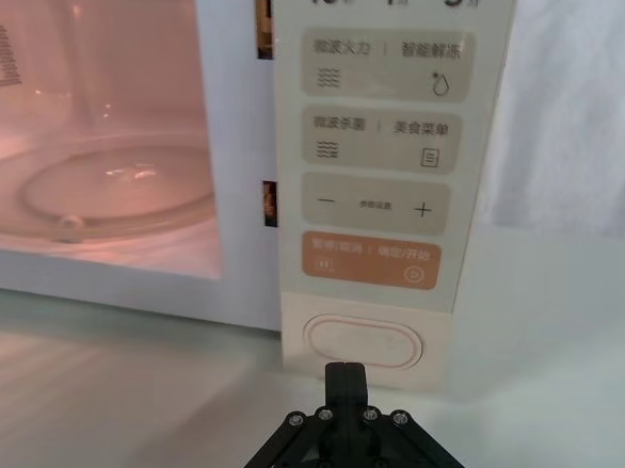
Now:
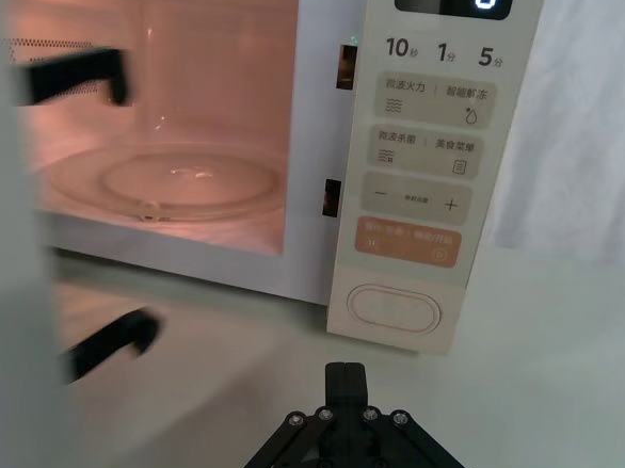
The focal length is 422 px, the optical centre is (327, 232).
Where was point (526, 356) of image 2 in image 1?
[535, 373]
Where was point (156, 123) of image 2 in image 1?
[100, 112]
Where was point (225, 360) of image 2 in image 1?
[157, 421]
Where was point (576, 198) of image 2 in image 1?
[583, 161]
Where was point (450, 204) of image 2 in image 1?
[422, 208]
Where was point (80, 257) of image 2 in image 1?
out of view
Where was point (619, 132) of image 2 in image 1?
out of view
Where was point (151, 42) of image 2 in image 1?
[79, 19]
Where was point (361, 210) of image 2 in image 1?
[304, 223]
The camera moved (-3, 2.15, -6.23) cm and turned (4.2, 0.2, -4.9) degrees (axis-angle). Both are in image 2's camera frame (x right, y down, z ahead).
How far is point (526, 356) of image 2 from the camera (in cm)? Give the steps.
In image 1: (535, 373)
Lens distortion: small
With the camera's turn undone = (535, 373) rotated by (-4.2, -0.2, 4.9) degrees = (525, 426)
Parallax in y = 426 - 356 = 70 px
Pixels from centre = 426 - 232 = 194 px
Depth = (focal length × move down - pixels from centre × move ahead) / parallax = (422 × 2.15 - 194 × (-6.23)) / 70 = (907.3 - (-1208.62)) / 70 = 2115.92 / 70 = 30.2 cm
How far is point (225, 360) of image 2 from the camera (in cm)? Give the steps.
In image 1: (157, 421)
Lens distortion: small
With the camera's turn undone = (157, 421) rotated by (-4.2, -0.2, 4.9) degrees = (132, 444)
Parallax in x = 132 - 225 = -93 px
Pixels from centre = 132 - 327 = -195 px
Depth = (focal length × move right - pixels from centre × move ahead) / parallax = (422 × (-3) - (-195) × (-6.23)) / (-93) = (-1266 - 1214.85) / (-93) = -2480.85 / (-93) = 26.7 cm
